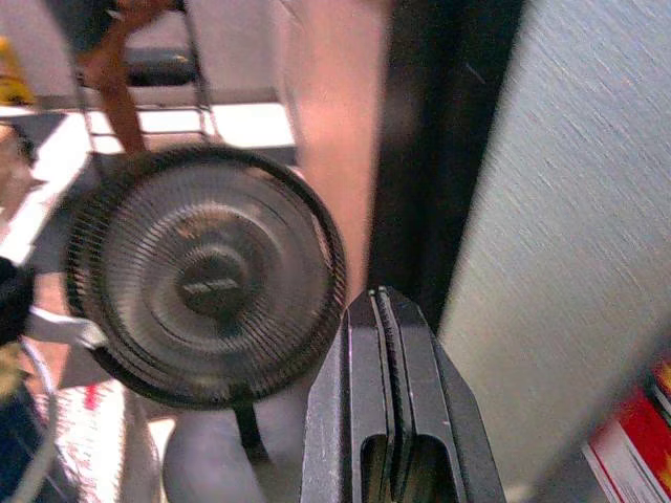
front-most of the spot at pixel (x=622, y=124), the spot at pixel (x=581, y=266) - the spot at pixel (x=622, y=124)
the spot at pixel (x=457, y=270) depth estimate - 0.331 m
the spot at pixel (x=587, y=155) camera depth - 0.265 m
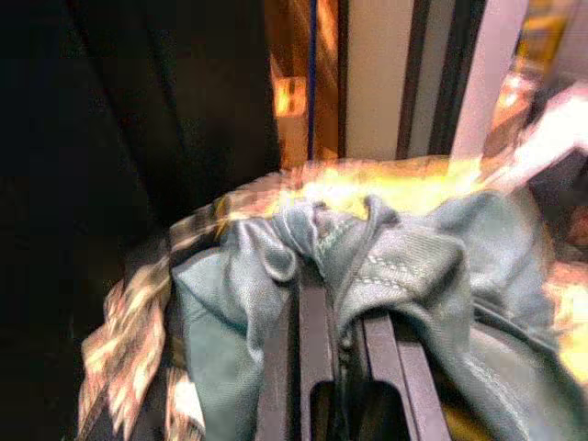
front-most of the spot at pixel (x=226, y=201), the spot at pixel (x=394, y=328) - the spot at pixel (x=394, y=328)
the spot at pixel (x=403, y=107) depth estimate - 0.860 m
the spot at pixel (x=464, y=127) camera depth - 0.988 m
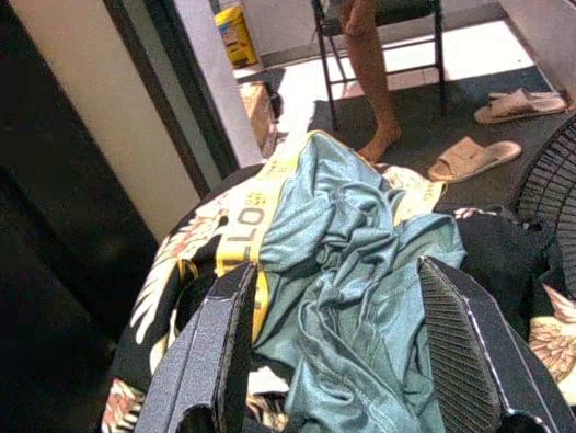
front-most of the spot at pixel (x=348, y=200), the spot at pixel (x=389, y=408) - the spot at pixel (x=389, y=408)
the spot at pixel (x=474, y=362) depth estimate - 0.077 m
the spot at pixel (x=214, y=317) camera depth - 0.084 m
